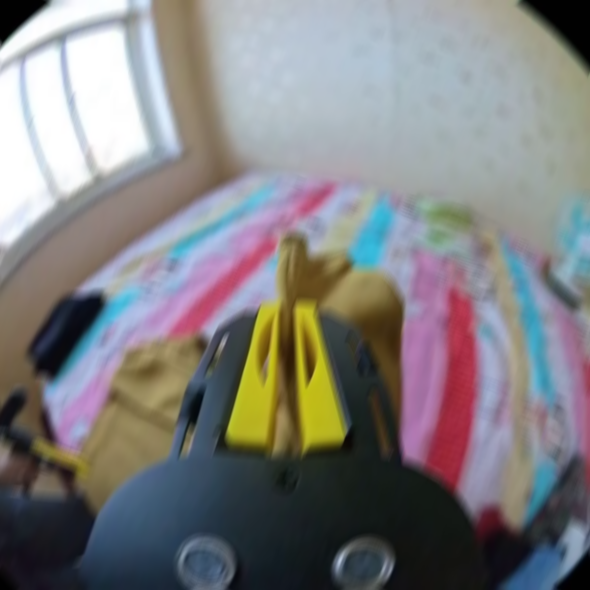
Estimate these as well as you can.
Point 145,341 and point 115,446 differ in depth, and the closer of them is point 115,446.
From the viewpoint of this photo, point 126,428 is 14.4 inches away.
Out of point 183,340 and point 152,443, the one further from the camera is point 183,340.
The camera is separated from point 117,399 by 16.6 inches.
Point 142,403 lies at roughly 16.3 inches from the camera.
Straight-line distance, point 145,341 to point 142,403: 7.4 inches.
